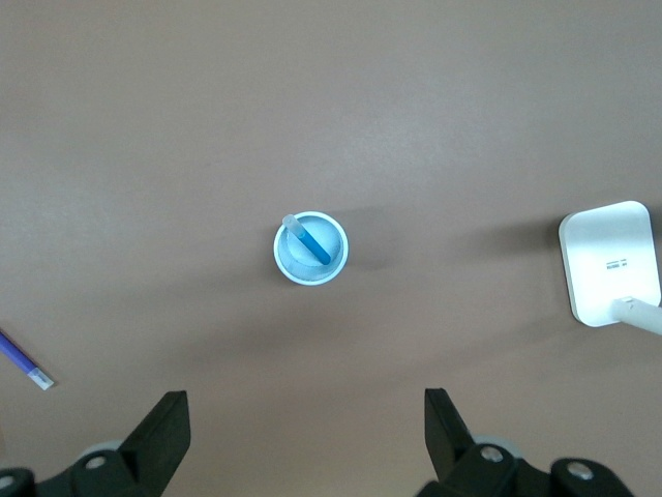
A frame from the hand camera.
To point my fingers straight at the blue marker at (291, 222), up or down in my image?
a) down
b) up
b

Sideways distance, fingertips to the blue marker at (291, 222)?
a) right: 1.4 in
b) left: 1.4 in
b

How far does the arm still need to advance before the fingertips are even with the blue marker at (291, 222)?
a) 25.4 in
b) 12.4 in
c) 6.0 in
b

